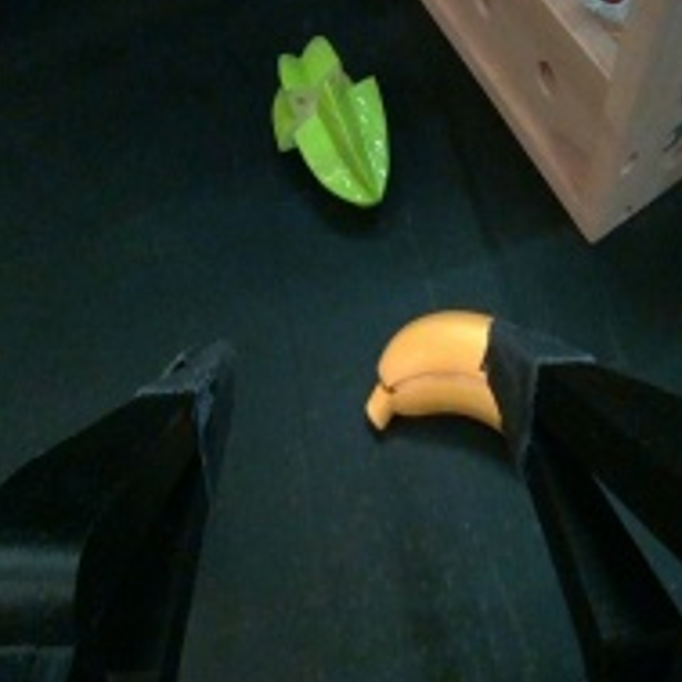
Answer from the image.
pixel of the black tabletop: (88, 196)
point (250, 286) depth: 32.0 centimetres
